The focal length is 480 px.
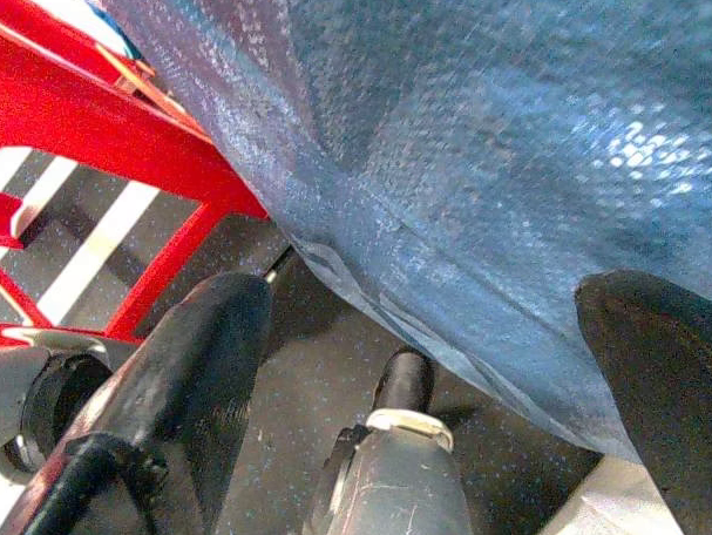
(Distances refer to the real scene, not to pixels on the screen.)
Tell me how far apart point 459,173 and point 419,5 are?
0.153ft

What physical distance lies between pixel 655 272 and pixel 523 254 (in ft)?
0.112

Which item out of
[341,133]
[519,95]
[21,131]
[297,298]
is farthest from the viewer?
[297,298]

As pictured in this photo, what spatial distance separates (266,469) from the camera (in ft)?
2.254

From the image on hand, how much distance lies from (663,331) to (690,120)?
0.111ft

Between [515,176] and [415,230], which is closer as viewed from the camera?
[515,176]

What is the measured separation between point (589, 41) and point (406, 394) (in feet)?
1.768

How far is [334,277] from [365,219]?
0.495 ft

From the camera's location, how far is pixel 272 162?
26.9 cm

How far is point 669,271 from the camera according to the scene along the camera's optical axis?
0.102 meters

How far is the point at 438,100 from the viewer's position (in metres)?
0.103

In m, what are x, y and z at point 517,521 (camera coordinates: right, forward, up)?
(0.203, 0.596, -0.318)

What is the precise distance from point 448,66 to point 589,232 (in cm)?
5.0

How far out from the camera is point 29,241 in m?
0.861

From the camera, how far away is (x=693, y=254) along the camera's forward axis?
0.307 ft

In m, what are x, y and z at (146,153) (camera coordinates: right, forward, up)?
(-0.200, 0.450, 0.109)

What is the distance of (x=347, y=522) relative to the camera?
0.639ft

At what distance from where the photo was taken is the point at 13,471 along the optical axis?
34.4cm

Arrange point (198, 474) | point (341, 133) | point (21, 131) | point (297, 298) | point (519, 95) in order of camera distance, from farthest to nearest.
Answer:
1. point (297, 298)
2. point (21, 131)
3. point (341, 133)
4. point (519, 95)
5. point (198, 474)

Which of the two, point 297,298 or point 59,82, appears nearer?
point 59,82

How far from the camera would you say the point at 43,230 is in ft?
2.783

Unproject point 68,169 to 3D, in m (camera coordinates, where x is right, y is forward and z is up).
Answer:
(-0.506, 0.834, 0.173)

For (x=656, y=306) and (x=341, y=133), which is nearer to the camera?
(x=656, y=306)
